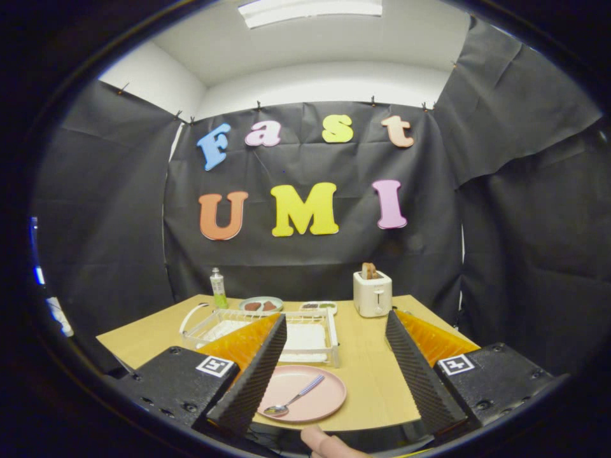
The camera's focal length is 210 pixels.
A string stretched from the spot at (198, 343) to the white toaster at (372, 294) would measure 61.1 centimetres.
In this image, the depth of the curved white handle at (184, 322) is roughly 44.0 centimetres.
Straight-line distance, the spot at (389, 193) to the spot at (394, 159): 25.4 centimetres.
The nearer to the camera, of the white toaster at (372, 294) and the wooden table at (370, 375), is the wooden table.
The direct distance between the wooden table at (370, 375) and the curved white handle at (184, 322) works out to 50.6 centimetres.
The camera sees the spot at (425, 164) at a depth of 102.2 centimetres.
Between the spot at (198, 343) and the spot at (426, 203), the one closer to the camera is the spot at (198, 343).
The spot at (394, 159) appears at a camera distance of 106.4 centimetres.
